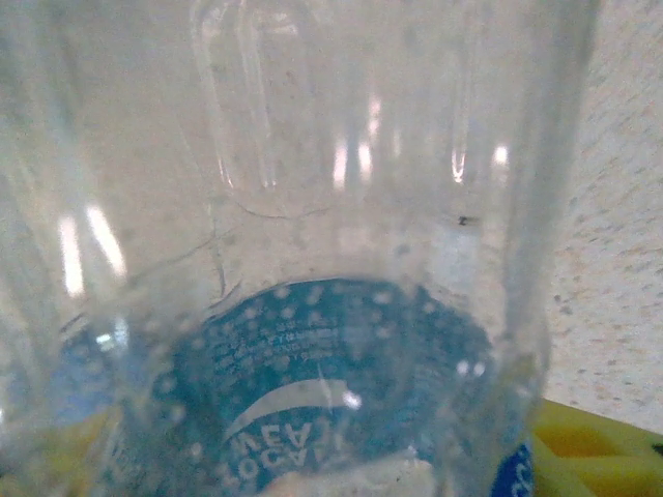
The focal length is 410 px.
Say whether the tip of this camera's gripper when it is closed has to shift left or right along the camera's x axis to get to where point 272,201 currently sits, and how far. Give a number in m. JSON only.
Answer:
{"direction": "left", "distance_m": 0.033}

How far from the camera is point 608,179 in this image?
0.20m

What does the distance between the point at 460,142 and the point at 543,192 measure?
0.05 meters

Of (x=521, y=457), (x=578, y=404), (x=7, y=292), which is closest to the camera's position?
(x=521, y=457)

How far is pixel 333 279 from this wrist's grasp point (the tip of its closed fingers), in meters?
0.12

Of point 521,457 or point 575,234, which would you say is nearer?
point 521,457

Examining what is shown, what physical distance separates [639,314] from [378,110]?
16.3cm

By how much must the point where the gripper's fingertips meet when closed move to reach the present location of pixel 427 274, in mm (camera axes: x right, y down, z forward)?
(46, -23, 110)

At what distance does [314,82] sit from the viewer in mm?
214

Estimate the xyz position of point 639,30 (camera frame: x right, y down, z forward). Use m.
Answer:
(0.155, -0.112, 0.203)

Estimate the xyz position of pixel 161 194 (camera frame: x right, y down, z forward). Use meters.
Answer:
(-0.093, -0.032, 0.218)

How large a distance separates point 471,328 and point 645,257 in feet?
0.30

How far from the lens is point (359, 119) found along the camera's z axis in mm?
211

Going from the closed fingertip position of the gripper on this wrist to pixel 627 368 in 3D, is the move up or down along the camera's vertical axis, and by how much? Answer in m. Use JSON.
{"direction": "down", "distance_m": 0.021}

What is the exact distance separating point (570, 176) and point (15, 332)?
299 millimetres

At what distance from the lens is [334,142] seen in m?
0.21

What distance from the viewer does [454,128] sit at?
206mm

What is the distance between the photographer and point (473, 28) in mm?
209

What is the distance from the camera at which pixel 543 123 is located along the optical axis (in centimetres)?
20.3

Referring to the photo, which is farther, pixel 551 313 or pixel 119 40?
pixel 119 40

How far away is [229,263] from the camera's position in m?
0.21

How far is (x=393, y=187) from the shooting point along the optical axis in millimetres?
208

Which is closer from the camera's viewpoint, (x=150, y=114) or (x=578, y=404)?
(x=578, y=404)

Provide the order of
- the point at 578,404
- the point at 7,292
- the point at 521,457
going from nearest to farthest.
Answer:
the point at 521,457, the point at 578,404, the point at 7,292

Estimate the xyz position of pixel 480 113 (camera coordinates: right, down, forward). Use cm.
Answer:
(7.5, -7.1, 20.5)

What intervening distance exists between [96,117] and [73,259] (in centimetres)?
7.9

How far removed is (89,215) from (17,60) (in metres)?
0.09
